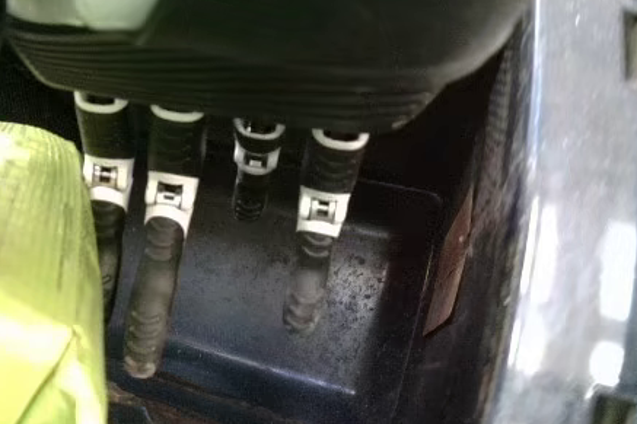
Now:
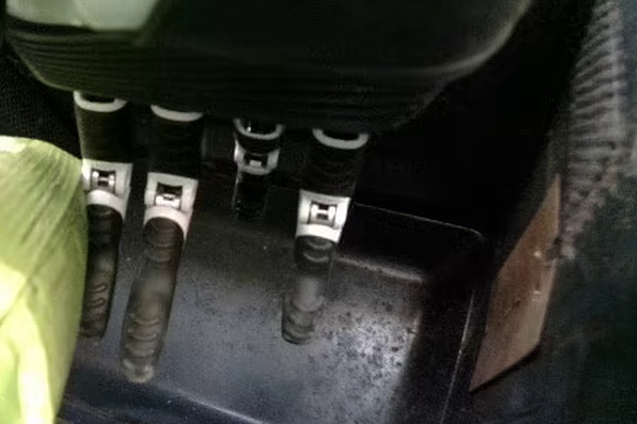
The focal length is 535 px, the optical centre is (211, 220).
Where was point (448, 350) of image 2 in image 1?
[412, 297]
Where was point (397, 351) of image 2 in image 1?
[369, 298]
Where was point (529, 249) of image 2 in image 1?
[458, 232]
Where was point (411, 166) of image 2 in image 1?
[374, 145]
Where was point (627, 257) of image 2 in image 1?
[487, 274]
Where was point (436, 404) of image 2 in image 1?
[403, 343]
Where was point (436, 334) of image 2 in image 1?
[402, 283]
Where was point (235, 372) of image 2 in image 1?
[233, 322]
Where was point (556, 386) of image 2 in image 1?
[454, 348]
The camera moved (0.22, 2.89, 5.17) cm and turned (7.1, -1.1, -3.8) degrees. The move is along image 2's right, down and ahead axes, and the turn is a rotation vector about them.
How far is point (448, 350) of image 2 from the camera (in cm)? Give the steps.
Match in image 1: (412, 297)
Lens distortion: too large to triangulate
Estimated depth ≈ 28.5 cm
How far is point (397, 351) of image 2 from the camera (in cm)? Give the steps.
Match in image 1: (369, 298)
Lens distortion: too large to triangulate
Estimated depth ≈ 30.8 cm
